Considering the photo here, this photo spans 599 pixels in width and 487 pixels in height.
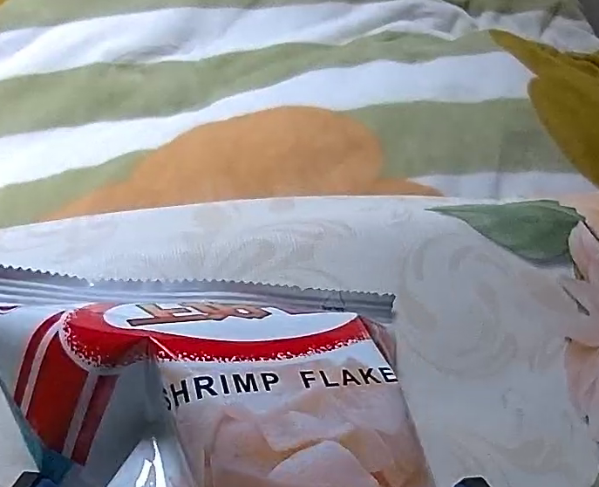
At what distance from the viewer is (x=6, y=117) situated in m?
0.377

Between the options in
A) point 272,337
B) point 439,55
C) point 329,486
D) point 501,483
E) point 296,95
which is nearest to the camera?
point 329,486

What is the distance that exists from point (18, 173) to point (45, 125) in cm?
5.1

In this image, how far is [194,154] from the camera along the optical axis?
1.144ft

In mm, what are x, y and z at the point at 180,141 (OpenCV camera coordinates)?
(-80, -71, 360)

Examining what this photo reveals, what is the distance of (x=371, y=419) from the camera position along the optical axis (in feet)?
0.276

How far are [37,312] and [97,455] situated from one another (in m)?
0.031

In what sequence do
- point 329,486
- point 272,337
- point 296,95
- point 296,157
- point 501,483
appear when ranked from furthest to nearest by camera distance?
point 296,95 → point 296,157 → point 501,483 → point 272,337 → point 329,486

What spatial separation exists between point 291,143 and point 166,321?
273 mm

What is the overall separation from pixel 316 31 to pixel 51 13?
24.7 centimetres

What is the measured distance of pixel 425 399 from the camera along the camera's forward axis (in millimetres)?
146

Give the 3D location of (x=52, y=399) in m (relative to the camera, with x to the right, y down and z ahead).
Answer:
(-0.049, 0.030, 0.095)

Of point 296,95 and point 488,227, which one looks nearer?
point 488,227

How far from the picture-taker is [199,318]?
9.6 centimetres

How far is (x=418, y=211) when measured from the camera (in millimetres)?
181

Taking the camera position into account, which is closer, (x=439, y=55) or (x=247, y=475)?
(x=247, y=475)

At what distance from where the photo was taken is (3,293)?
0.334 feet

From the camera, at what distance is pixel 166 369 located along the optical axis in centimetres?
8.4

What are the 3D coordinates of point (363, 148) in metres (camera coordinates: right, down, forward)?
(0.043, -0.064, 0.356)

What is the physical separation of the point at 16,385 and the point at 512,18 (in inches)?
23.52

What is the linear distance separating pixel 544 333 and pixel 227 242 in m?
0.107

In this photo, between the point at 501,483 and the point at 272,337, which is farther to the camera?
the point at 501,483

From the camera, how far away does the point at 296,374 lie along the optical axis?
0.087 metres
